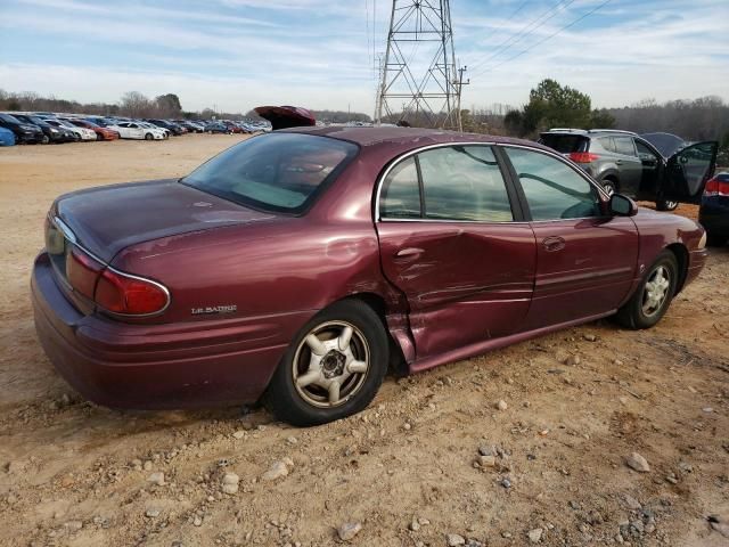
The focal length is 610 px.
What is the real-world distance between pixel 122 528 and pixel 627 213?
3.55 meters

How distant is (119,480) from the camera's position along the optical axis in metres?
2.57

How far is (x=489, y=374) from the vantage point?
12.4 ft

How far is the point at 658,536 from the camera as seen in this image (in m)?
2.40

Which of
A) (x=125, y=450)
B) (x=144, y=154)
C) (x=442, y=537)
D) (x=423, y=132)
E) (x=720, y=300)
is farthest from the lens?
(x=144, y=154)

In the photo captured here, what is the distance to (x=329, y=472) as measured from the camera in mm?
2695

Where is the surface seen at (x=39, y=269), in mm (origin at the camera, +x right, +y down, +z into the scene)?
(-1724, -21, 3213)

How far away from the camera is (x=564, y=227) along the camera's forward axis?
3.84 m

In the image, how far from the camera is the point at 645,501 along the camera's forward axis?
2.60m

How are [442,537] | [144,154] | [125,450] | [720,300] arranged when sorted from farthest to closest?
[144,154]
[720,300]
[125,450]
[442,537]

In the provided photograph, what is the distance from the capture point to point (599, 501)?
2.58 metres

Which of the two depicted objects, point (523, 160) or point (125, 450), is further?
point (523, 160)

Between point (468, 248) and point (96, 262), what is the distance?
188 cm

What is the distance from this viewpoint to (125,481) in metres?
2.56

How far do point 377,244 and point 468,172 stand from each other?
87 cm

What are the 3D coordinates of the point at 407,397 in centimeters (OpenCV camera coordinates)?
(24, 70, 343)

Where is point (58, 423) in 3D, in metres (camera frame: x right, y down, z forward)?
(-1.51, 0.74, 2.98)

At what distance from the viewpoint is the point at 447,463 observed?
2.81m

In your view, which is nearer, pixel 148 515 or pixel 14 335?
pixel 148 515

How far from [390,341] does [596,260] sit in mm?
1662

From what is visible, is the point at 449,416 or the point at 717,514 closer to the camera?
the point at 717,514

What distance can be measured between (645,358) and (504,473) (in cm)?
194

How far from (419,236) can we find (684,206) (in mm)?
12660
